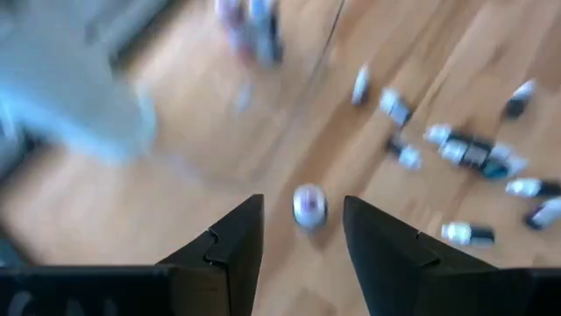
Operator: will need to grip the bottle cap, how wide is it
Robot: Looks like 0.041 m.
